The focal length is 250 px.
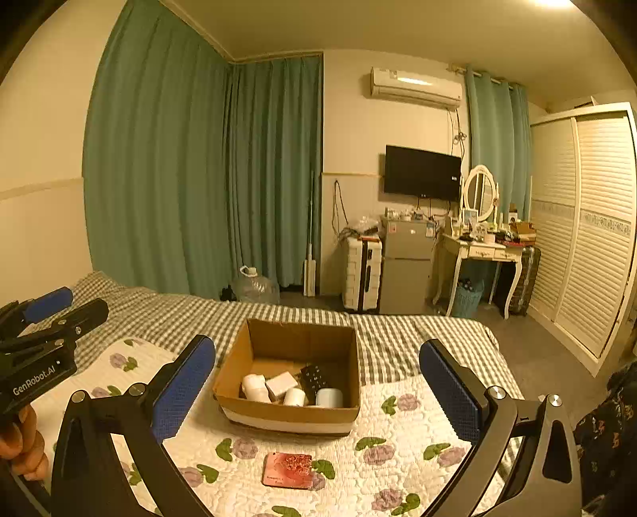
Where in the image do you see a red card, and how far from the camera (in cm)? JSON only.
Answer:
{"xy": [288, 469], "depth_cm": 26.9}

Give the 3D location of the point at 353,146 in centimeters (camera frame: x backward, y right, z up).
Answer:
(-197.6, 31.5, 105.6)

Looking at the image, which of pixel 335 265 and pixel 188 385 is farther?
pixel 335 265

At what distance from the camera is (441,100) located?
5.346 ft

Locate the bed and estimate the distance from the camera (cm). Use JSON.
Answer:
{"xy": [398, 346], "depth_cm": 53.3}

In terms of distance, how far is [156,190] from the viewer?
3.928 feet

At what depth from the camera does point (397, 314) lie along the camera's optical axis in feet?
6.415

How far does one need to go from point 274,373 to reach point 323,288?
1949mm

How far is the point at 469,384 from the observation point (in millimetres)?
67

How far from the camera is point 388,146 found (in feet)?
6.097

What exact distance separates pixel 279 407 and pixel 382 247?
5.350 feet

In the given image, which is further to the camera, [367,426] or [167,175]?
[167,175]

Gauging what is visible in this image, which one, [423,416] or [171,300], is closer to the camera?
[423,416]

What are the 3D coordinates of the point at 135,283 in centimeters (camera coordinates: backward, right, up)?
(-113.5, -105.5, -9.9)

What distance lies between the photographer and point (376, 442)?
31.3 centimetres

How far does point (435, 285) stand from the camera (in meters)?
2.145

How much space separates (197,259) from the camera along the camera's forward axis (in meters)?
1.736

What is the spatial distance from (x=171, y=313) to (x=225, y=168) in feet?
6.189

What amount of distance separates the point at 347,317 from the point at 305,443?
0.376 meters
